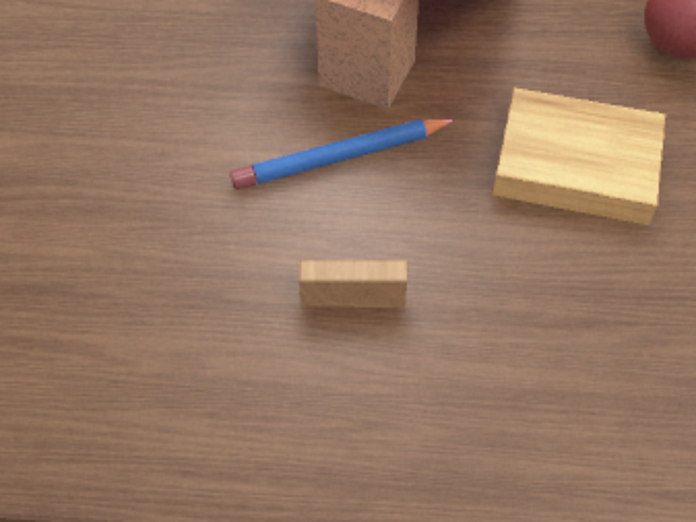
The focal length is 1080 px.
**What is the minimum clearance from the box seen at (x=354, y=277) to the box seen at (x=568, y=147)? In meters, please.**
0.084 m

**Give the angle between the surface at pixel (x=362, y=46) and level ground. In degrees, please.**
90 degrees

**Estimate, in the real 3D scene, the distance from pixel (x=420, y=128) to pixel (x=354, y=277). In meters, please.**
0.126 m

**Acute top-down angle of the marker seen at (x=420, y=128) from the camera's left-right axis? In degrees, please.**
18 degrees

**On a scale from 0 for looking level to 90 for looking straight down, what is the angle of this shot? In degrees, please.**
60 degrees

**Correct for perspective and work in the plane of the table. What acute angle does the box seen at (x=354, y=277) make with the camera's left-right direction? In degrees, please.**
0 degrees

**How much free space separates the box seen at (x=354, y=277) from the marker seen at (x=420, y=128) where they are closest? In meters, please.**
0.075 m

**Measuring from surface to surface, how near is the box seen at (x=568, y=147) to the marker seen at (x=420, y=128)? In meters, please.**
0.034 m

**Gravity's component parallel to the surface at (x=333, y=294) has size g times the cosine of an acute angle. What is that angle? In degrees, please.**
0 degrees

